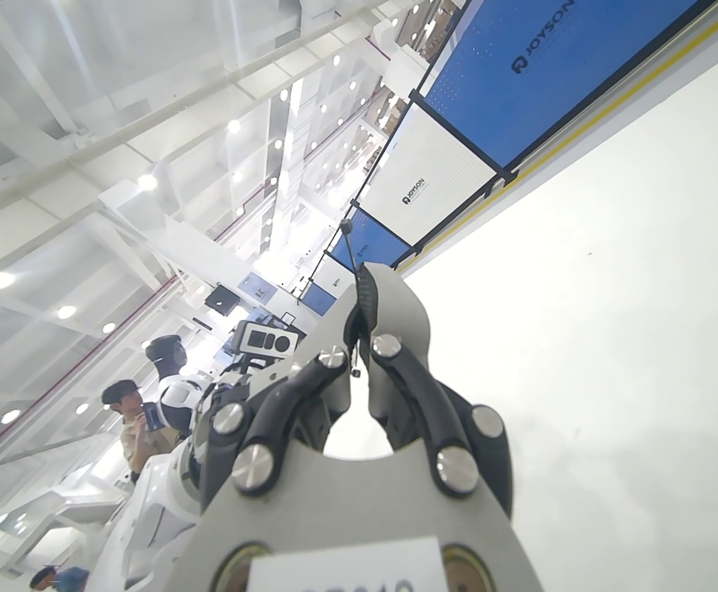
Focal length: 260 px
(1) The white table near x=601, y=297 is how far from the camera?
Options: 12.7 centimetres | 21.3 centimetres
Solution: 21.3 centimetres
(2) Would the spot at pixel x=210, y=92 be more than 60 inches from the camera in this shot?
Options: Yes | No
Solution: Yes
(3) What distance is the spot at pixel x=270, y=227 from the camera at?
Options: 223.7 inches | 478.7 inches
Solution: 223.7 inches
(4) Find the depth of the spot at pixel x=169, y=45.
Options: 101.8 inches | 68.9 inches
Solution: 101.8 inches
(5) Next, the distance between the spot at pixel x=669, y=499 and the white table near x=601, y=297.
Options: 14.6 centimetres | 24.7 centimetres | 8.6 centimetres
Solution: 14.6 centimetres
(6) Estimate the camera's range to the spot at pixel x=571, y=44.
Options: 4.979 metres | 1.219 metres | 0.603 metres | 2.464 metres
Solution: 1.219 metres
